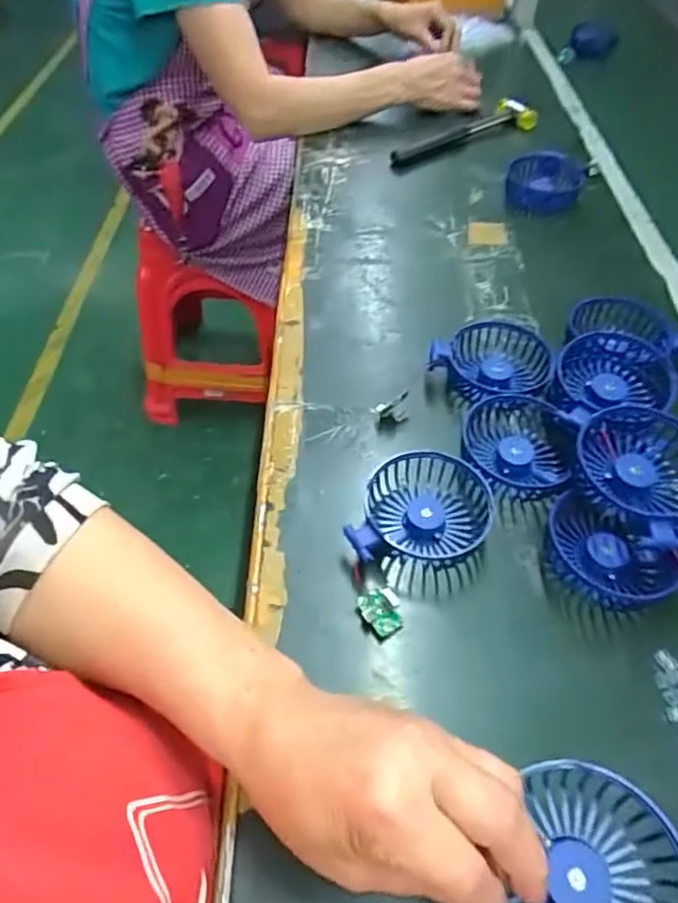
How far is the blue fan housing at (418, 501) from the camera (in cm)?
43.0
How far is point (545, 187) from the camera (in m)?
0.72
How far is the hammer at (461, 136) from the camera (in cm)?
82.0
